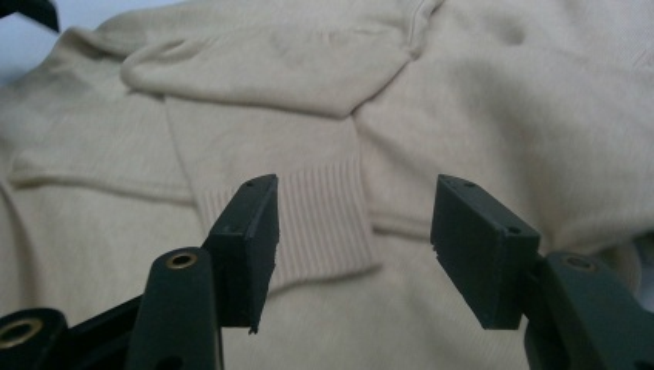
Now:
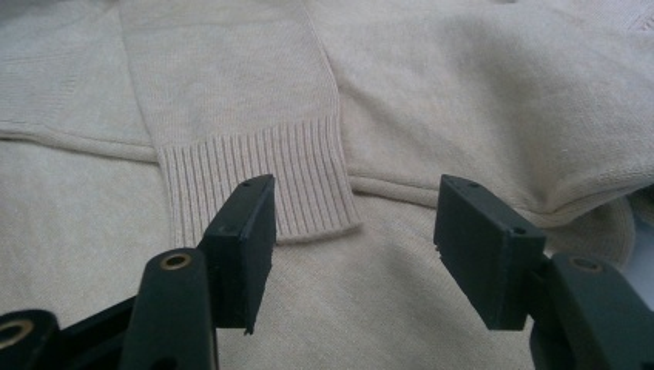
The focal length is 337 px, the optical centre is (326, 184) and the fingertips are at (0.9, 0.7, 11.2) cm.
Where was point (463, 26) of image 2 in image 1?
[472, 69]
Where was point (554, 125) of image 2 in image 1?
[557, 171]
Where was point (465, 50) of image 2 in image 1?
[474, 92]
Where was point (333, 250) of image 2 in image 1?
[357, 287]
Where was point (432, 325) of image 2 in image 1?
[449, 358]
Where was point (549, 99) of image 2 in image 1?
[552, 146]
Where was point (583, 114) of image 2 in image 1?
[583, 162]
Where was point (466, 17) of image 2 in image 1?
[475, 60]
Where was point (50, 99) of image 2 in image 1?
[100, 146]
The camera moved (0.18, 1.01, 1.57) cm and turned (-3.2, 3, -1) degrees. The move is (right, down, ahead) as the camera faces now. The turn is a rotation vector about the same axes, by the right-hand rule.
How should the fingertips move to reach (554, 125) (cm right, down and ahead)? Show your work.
Same point in image 1: (557, 171)
Lens distortion: small
With the camera's turn undone = (557, 171) rotated by (3.2, -3, 1) degrees = (533, 157)
Shift in y = 157 − 125 = 32 px
Pixels from centre = 157 − 184 = -27 px
Depth = (focal length × move down − pixels from centre × move ahead) ÷ shift = (337 × 1.01 − (-27) × 1.57) ÷ 32 = (340.37 − (-42.39)) ÷ 32 = 382.76 ÷ 32 = 12.0 cm
Right of the camera ≈ 8.3 cm
Down from the camera ≈ -2.1 cm
Offset = (right, down, depth) − fingertips = (8.3, -2.1, 12.0) − (0.9, 0.7, 11.2) = (7.4, -2.8, 0.8) cm
Is that point where the fingertips would close? no
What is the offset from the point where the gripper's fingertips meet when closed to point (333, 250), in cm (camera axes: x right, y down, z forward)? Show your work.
Same point in image 1: (357, 287)
Lens distortion: small
With the camera's turn undone = (357, 287) rotated by (3.2, -3, 1) degrees = (337, 267)
Shift in y = 267 − 250 = 17 px
Pixels from centre = 267 − 184 = 83 px
Depth = (focal length × move down − pixels from centre × move ahead) ÷ shift = (337 × 1.01 − 83 × 1.57) ÷ 17 = (340.37 − 130.31) ÷ 17 = 210.06 ÷ 17 = 12.4 cm
Right of the camera = (x − centre x) × depth ÷ focal length = (333 − 326) × 12.4 ÷ 337 = 0.3 cm
Down from the camera = (y − centre y) × depth ÷ focal length = (250 − 184) × 12.4 ÷ 337 = 2.4 cm
Offset = (right, down, depth) − fingertips = (0.3, 2.4, 12.4) − (0.9, 0.7, 11.2) = (-0.6, 1.7, 1.2) cm
Is that point where the fingertips would close? no
